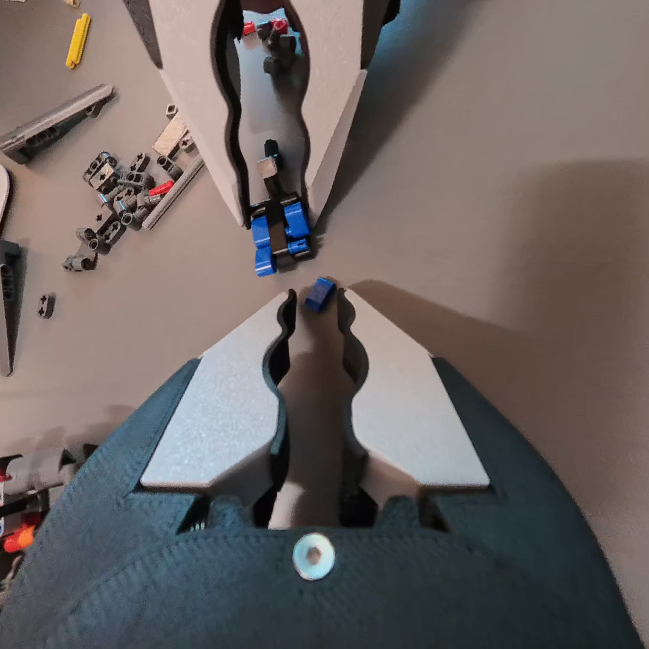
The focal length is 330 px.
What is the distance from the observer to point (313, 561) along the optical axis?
2.06 inches

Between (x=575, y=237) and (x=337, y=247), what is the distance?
0.10m

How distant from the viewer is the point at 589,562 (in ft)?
0.17

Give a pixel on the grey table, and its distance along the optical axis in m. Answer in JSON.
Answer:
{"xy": [519, 147], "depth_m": 0.148}

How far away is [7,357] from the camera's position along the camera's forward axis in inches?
7.67

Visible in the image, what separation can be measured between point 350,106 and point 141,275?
0.462ft

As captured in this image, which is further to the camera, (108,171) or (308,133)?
(108,171)

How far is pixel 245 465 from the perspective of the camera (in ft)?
0.21

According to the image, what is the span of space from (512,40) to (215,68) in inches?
5.51

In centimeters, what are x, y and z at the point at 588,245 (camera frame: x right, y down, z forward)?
(10.4, -3.1, 13.4)

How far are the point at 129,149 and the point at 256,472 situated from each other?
8.97 inches

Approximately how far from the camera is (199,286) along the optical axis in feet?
0.57

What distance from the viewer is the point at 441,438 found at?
0.07m

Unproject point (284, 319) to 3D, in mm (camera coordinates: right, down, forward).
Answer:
(-15, -2, 119)

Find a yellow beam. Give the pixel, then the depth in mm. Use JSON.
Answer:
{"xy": [78, 41], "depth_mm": 234}

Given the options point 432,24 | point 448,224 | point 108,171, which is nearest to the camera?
point 448,224

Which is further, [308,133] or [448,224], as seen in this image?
[448,224]

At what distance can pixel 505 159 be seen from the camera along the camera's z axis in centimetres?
14.9

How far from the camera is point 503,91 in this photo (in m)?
0.15
